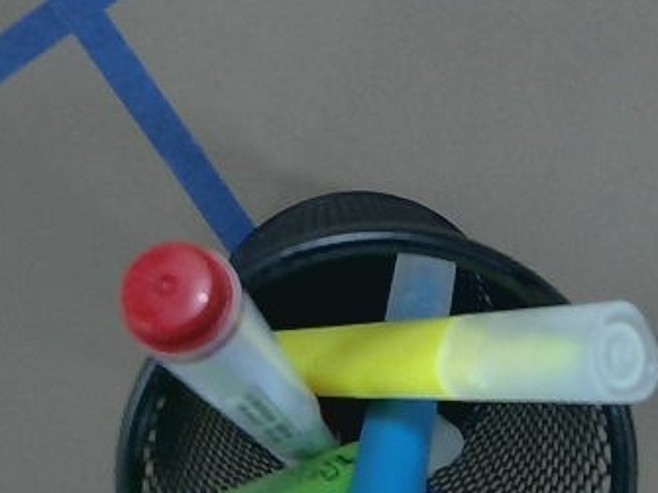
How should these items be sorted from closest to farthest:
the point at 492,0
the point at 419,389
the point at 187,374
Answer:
the point at 187,374 → the point at 419,389 → the point at 492,0

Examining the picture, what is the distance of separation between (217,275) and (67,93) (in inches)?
5.55

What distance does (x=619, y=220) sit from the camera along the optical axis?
24.3cm

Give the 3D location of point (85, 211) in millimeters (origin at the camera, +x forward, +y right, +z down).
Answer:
(241, -64, -9)

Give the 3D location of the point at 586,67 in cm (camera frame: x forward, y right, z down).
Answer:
(23.6, 6.7, -4.7)

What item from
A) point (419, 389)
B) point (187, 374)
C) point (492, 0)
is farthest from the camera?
point (492, 0)

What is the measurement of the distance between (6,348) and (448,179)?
5.02 inches

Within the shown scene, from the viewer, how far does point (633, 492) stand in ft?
0.51

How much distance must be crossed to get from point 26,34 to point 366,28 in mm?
87

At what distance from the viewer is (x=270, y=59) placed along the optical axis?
0.23m

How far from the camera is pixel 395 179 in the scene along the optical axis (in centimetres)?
24.0

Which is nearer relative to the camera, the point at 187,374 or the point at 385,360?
the point at 187,374

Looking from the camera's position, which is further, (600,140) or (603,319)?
(600,140)

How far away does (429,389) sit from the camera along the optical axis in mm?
145

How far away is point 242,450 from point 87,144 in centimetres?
9.1

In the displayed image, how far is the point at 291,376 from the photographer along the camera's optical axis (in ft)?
0.48

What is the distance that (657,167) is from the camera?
240 millimetres

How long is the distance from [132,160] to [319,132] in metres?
0.05

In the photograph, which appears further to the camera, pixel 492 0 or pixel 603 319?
pixel 492 0

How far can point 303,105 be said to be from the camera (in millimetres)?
236

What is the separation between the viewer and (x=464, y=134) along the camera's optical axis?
0.24 m

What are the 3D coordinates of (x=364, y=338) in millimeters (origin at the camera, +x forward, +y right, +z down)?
(154, 6, 16)

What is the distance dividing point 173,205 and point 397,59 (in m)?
0.07
